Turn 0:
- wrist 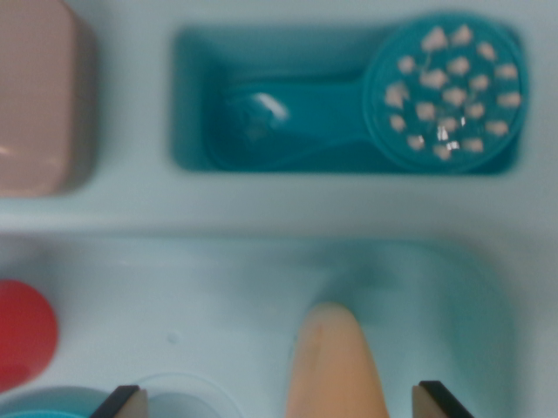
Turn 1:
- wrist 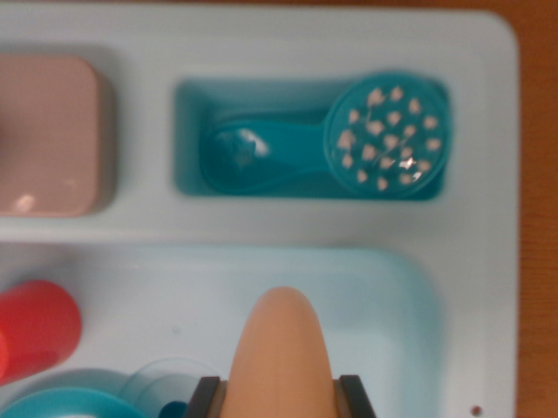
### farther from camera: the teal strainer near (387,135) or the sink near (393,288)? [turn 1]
sink

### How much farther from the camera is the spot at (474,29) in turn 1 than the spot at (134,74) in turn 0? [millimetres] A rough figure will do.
39

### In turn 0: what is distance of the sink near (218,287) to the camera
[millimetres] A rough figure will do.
201

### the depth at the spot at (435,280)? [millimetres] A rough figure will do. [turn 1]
179

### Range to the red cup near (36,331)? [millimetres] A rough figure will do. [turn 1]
209

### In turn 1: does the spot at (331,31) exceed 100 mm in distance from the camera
yes

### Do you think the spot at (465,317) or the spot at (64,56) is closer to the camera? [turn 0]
spot at (64,56)

